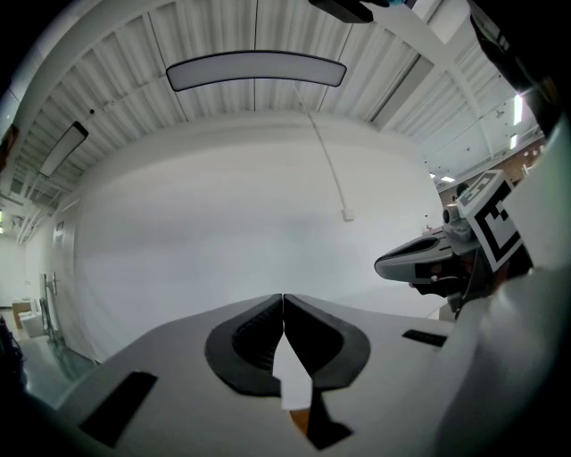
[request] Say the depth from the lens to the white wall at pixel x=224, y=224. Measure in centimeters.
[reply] 77.5 cm
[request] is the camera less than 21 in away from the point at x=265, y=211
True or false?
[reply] False
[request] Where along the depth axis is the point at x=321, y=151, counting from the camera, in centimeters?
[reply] 99.3 cm
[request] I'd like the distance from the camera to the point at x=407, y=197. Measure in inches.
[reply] 41.3 in
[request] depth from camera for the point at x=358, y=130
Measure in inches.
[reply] 45.1 in
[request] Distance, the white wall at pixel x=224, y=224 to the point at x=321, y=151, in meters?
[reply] 0.926 m
